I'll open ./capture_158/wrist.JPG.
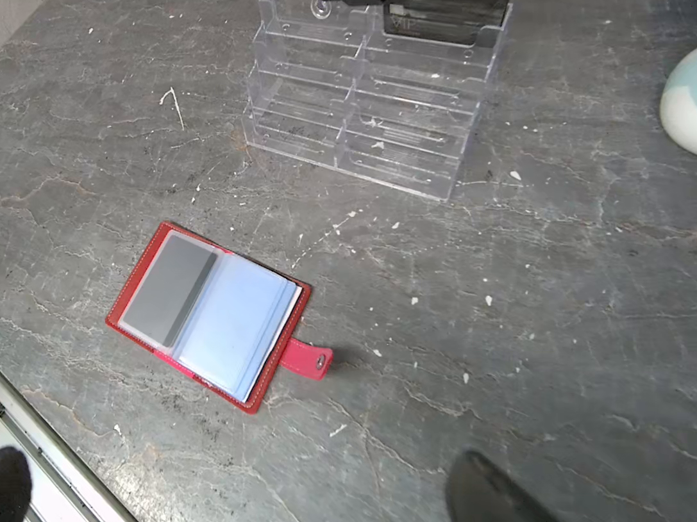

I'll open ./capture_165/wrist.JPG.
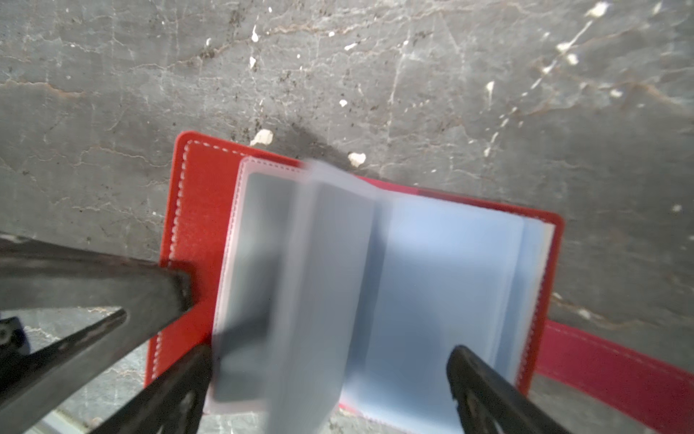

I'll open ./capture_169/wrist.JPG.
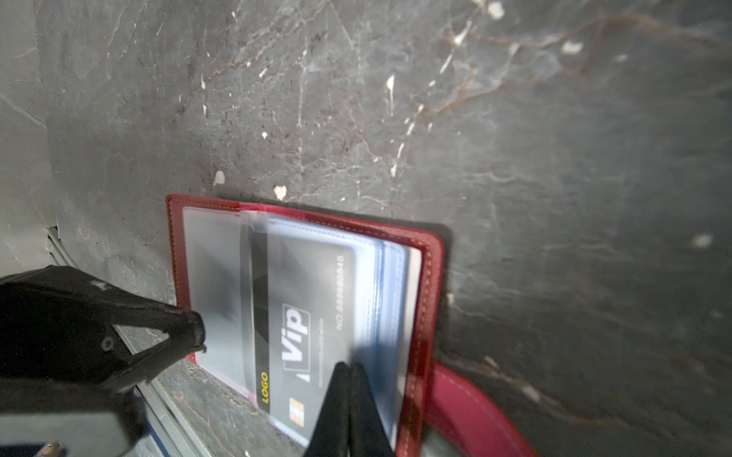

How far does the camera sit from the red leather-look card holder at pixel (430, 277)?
I'd say 0.081 m.
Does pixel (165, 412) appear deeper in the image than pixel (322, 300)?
yep
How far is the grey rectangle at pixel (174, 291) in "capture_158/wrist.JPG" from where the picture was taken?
It's 0.357 m away.
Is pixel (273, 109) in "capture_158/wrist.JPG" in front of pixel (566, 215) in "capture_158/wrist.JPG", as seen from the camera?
nope
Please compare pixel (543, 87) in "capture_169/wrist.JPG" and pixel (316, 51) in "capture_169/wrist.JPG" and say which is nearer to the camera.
Closer: pixel (543, 87) in "capture_169/wrist.JPG"
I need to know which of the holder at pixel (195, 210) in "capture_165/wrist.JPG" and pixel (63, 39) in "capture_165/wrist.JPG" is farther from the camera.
Pixel (63, 39) in "capture_165/wrist.JPG" is deeper.
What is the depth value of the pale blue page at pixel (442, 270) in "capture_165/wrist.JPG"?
0.103 m from the camera.
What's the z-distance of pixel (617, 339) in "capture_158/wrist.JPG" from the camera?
0.342 m.
